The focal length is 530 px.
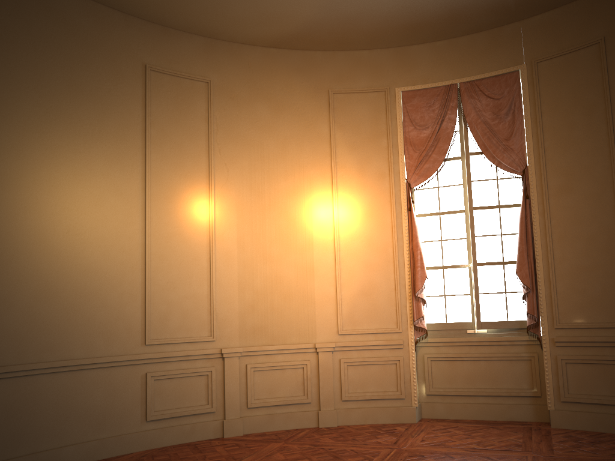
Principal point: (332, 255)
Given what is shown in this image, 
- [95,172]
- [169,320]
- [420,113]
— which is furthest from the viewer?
[420,113]

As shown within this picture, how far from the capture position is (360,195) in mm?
6056

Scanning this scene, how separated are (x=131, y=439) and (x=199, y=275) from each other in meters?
1.66

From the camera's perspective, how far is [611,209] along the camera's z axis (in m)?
5.06

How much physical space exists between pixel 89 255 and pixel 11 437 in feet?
5.24

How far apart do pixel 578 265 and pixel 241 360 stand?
3.53 metres

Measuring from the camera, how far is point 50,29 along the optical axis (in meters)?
4.74

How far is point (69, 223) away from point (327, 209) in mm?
2627

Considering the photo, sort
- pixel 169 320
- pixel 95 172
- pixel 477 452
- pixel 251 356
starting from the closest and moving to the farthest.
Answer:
pixel 477 452
pixel 95 172
pixel 169 320
pixel 251 356

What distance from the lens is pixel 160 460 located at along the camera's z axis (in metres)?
4.57

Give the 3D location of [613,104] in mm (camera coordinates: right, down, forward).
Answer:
(2696, -1447, 5102)

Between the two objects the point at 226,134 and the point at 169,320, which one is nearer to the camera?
the point at 169,320

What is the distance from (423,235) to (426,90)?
1.66 metres

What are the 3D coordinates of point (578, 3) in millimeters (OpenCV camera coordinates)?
(2493, -2547, 5384)

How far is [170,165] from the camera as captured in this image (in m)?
5.45

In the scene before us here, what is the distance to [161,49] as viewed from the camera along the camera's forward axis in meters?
5.53

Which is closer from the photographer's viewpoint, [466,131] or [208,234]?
[208,234]

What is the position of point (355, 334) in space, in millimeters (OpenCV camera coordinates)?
(256, 872, 5879)

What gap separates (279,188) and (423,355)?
2.49 metres

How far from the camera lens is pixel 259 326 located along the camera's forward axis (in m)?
5.69

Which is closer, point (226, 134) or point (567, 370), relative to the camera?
point (567, 370)

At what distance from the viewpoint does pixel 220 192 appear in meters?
5.70

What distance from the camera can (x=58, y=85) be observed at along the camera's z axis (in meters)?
4.75
